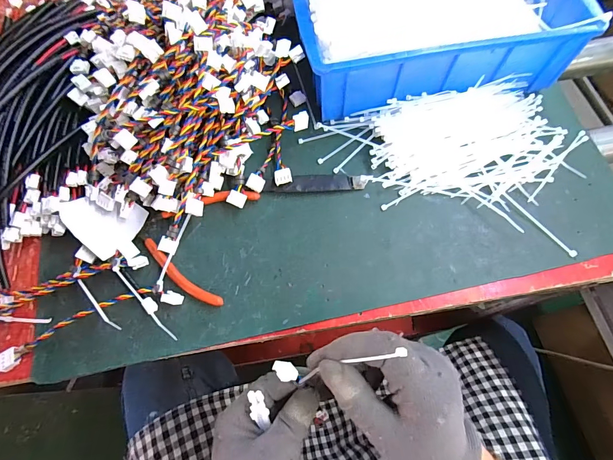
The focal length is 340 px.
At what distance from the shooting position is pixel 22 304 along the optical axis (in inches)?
12.75

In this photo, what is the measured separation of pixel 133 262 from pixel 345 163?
9.50 inches

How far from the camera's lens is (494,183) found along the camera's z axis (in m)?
0.35

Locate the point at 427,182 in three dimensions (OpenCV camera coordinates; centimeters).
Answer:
(12.9, -5.1, 36.0)

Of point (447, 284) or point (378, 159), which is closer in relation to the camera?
point (447, 284)

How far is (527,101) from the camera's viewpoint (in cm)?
39.0

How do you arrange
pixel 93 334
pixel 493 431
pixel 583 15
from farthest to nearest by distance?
1. pixel 493 431
2. pixel 583 15
3. pixel 93 334

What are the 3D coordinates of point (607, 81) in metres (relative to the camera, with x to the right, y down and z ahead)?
(1.114, -0.548, 1.244)

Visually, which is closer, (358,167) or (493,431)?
(358,167)

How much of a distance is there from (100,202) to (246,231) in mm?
153

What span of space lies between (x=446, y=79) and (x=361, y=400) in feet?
1.08

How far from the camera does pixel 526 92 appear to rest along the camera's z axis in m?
0.39

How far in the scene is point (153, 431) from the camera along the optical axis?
1.396ft

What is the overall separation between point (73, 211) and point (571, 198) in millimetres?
511

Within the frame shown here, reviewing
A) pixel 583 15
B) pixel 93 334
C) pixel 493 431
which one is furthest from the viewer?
pixel 493 431

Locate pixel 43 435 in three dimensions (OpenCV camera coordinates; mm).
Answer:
(-747, 582, 953)

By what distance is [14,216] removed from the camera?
1.074 feet

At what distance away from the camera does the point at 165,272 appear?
325 mm

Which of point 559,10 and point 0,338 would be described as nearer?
point 0,338

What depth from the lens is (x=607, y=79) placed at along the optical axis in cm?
123.7

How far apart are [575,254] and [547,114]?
17.7 centimetres

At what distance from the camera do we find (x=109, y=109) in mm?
343

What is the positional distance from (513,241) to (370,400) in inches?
8.71
